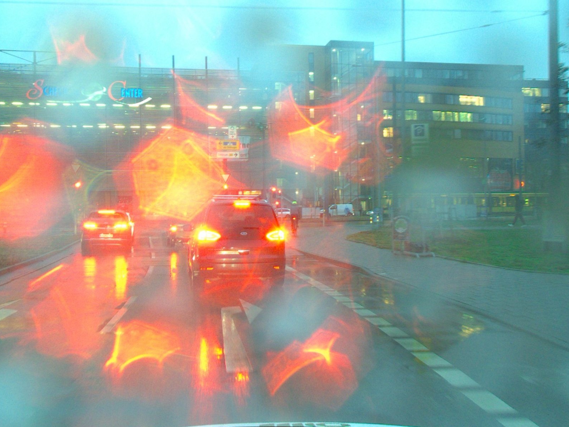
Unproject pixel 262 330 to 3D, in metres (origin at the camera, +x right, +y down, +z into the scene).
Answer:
(-0.40, 2.03, 10.41)

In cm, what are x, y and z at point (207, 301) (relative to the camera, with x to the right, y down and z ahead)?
(-140, 152, 1041)

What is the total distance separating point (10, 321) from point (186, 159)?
32.4m

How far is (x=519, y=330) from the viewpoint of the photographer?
766 centimetres

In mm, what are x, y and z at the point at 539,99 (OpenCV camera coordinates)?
(6904, -2933, 15633)

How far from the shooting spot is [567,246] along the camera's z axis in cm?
1896

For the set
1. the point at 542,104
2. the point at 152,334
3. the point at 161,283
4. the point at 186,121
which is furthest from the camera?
the point at 186,121

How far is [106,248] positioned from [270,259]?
43.2 feet

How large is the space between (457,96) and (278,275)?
9091mm

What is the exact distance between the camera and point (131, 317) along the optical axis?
8377 mm

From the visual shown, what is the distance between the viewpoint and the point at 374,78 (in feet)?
55.5

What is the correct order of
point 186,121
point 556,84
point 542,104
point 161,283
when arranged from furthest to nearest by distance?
point 186,121, point 542,104, point 556,84, point 161,283

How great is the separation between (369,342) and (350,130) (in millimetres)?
6027

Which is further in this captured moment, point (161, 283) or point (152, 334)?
point (161, 283)

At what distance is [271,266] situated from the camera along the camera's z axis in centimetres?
1068

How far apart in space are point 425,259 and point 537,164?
404 cm

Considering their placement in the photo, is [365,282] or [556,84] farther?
[365,282]

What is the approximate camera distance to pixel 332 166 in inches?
689

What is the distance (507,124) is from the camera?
1638cm

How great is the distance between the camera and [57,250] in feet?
70.9

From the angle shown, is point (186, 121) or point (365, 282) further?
point (186, 121)

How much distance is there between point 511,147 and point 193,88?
88.3 ft

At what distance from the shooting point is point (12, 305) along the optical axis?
9434 millimetres
